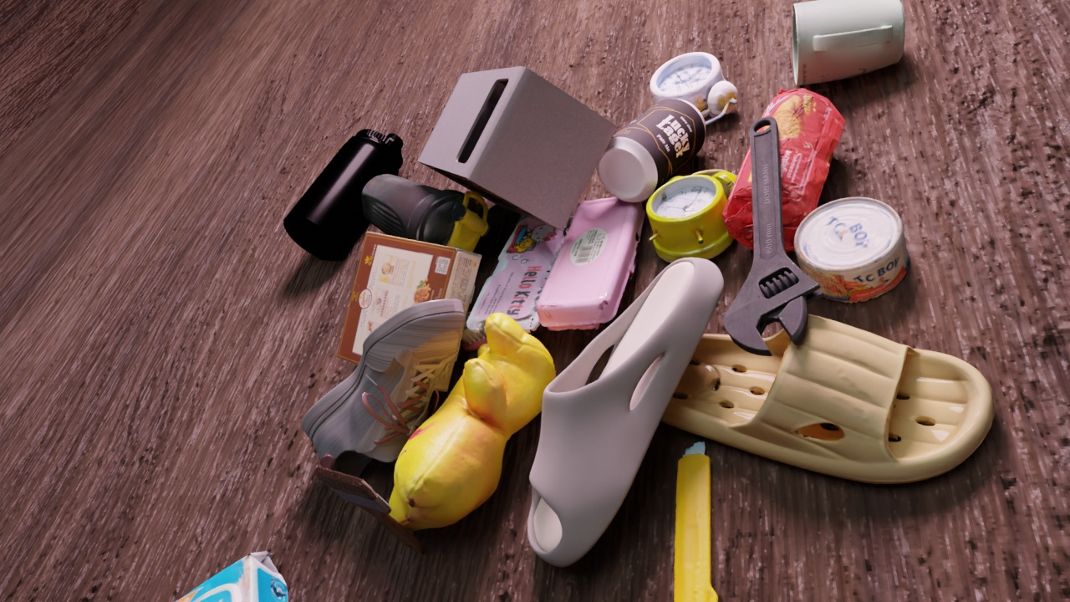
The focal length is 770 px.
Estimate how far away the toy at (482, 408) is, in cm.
66.3
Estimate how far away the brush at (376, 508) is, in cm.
60.5
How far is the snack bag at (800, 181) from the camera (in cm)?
71.7
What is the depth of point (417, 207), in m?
0.88
